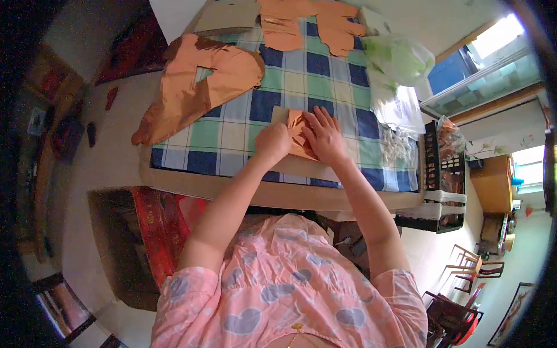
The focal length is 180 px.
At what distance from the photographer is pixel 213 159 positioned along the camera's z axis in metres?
0.39

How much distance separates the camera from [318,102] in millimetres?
451

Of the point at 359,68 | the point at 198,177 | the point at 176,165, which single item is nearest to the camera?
the point at 198,177

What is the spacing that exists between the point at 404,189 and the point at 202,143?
60.4 cm

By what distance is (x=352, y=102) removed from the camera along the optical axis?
0.47 metres

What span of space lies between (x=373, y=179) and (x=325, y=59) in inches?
15.70

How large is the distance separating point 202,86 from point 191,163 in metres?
0.21

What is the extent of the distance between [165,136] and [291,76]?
37.3 cm

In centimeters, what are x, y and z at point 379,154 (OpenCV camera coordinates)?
(28.4, -5.3, 44.7)

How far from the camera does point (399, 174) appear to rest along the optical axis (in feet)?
1.56

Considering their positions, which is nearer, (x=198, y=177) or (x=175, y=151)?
(x=198, y=177)

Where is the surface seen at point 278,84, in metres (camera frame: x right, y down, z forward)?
(0.000, -0.240, 0.440)

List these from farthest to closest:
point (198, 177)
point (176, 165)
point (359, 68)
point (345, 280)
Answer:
point (359, 68)
point (176, 165)
point (198, 177)
point (345, 280)

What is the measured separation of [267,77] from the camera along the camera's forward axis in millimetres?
438

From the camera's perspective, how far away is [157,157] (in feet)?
1.22

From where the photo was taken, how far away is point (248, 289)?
0.713ft

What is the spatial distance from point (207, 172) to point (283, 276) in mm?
274

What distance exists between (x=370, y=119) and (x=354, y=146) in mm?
113

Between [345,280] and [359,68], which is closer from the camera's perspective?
[345,280]

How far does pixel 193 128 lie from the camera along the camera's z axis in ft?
1.31

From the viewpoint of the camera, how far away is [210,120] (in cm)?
40.5

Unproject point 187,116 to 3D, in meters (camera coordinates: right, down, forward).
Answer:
(-0.231, -0.145, 0.397)
